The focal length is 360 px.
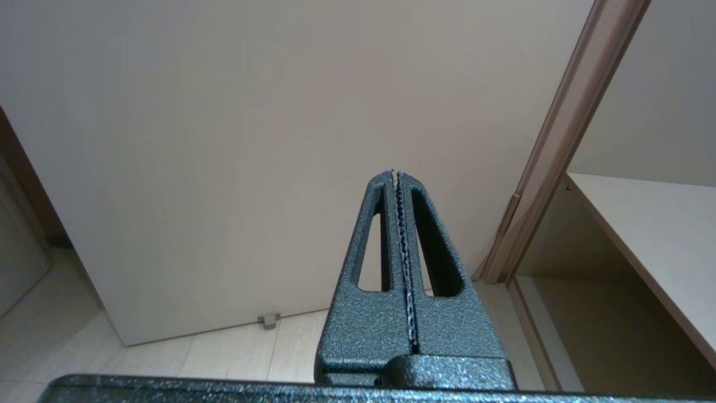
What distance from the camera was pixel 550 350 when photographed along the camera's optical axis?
0.861 meters

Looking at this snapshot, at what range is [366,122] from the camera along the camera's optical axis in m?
0.641

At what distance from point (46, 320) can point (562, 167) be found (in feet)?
4.125

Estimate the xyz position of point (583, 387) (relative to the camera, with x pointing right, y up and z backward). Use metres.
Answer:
(0.488, -0.406, -0.784)

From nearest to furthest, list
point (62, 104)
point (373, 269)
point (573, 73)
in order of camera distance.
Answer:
point (62, 104) < point (573, 73) < point (373, 269)

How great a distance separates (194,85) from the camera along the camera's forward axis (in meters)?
0.536

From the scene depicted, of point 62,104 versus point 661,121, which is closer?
point 62,104

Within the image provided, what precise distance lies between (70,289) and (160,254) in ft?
1.548

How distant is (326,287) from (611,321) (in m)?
0.746

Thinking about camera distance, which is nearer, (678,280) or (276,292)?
(678,280)

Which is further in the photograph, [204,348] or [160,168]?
[204,348]

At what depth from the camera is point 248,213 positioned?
69.1 cm

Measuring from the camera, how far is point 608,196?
731 mm

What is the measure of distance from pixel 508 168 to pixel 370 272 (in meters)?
0.395

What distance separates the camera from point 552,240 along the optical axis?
3.083ft

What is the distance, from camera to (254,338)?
0.844 metres

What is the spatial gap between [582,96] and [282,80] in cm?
55.6

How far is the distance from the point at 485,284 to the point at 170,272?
822mm

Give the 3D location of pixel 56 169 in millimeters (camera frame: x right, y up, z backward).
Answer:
(-477, 50, -554)

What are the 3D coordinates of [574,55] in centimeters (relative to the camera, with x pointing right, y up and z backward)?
(38.5, 26.6, -64.7)

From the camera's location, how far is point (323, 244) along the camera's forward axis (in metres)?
0.790

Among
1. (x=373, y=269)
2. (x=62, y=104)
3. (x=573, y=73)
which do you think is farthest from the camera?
(x=373, y=269)

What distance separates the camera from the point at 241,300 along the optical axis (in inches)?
32.30
